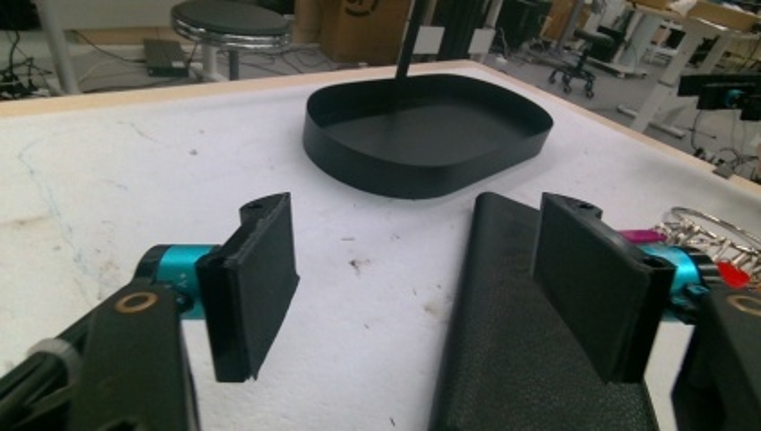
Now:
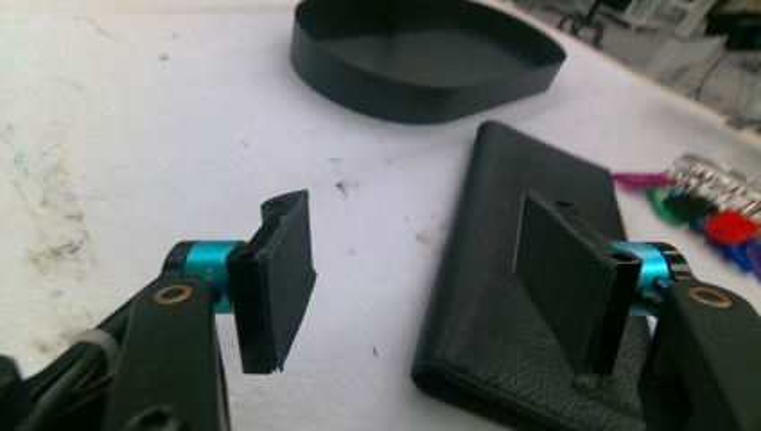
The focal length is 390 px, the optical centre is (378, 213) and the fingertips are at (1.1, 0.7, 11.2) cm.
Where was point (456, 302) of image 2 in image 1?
[463, 371]
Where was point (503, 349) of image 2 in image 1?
[508, 415]
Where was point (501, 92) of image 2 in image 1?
[497, 161]
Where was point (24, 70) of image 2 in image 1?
[80, 175]
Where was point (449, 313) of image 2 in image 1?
[457, 382]
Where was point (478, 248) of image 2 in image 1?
[481, 317]
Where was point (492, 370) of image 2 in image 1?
out of view
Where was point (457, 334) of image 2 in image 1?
[465, 402]
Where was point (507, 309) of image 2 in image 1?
[509, 376]
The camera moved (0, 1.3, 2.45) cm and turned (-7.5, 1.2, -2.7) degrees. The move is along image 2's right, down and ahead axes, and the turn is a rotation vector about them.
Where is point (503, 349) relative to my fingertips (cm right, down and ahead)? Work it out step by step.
Same point in image 1: (508, 415)
Lens distortion: small
With the camera's turn undone = (508, 415) rotated by (7.5, -1.2, 2.7) degrees = (484, 358)
Shift in x = 484 − 503 = -19 px
Pixels from centre = 484 − 378 = 106 px
Depth = (focal length × move right − pixels from centre × move ahead) ÷ shift = (390 × 0 − 106 × 2.45) ÷ (-19) = (0 − 259.7) ÷ (-19) = -259.7 ÷ (-19) = 13.7 cm
Right of the camera = (x − centre x) × depth ÷ focal length = (503 − 378) × 13.7 ÷ 390 = 4.4 cm
Down from the camera = (y − centre y) × depth ÷ focal length = (349 − 213) × 13.7 ÷ 390 = 4.8 cm
From the fingertips = (right, down, depth) − fingertips = (4.4, 4.8, 13.7) − (1.1, 0.7, 11.2) = (3.3, 4.1, 2.5) cm
Would closing now pinch that exact spot? no
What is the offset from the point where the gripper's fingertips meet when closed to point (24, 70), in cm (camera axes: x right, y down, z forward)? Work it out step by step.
Same point in image 1: (80, 175)
Lens distortion: small
With the camera's turn undone = (80, 175) rotated by (7.5, -1.2, 2.7) degrees = (63, 106)
Shift in x = 63 − 24 = 39 px
Pixels from centre = 63 − 378 = -315 px
Depth = (focal length × move right − pixels from centre × move ahead) ÷ shift = (390 × 0 − (-315) × 2.45) ÷ 39 = (0 − (-771.75)) ÷ 39 = 771.75 ÷ 39 = 19.8 cm
Right of the camera ≈ -18.2 cm
Down from the camera ≈ -7.3 cm
From the fingertips = (right, down, depth) − fingertips = (-18.2, -7.3, 19.8) − (1.1, 0.7, 11.2) = (-19.3, -8.0, 8.6) cm
Would closing now pinch that exact spot? no
